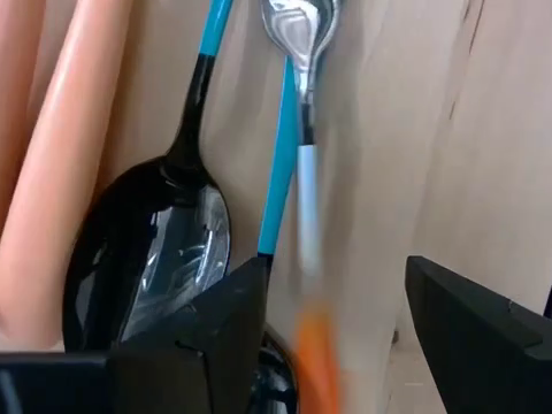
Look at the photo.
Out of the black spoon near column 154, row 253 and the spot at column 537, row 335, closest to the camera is the spot at column 537, row 335.
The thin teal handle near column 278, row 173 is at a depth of 11.4 centimeters.
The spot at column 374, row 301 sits 12.9 centimeters from the camera.
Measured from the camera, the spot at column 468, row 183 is 11.9 centimeters away.
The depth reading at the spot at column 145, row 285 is 11.6 centimeters.
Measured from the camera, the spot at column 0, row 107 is 10.0 centimeters away.
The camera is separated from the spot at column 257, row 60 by 11.0 centimeters.
